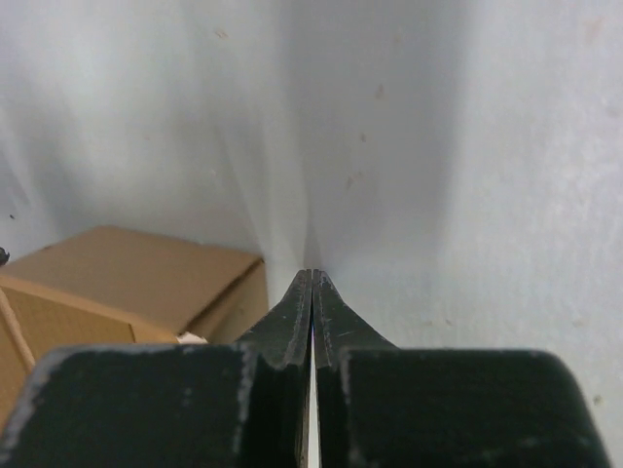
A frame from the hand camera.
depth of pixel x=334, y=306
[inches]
About 4.2 inches from the camera.
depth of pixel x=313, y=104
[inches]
About 4.9 inches from the camera.
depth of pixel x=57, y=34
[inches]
About 5.9 inches from the camera.
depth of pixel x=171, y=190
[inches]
About 6.4 inches from the camera.
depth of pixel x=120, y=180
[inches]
About 6.7 inches from the camera.
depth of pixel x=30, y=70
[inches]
About 6.4 inches from the camera.
